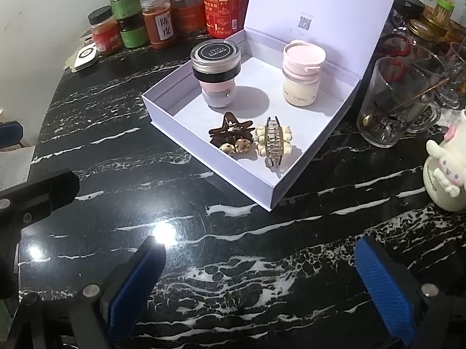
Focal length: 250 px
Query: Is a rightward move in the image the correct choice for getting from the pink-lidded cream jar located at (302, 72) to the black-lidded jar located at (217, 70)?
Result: No.
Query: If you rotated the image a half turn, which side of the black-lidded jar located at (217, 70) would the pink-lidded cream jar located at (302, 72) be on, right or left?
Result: Left.
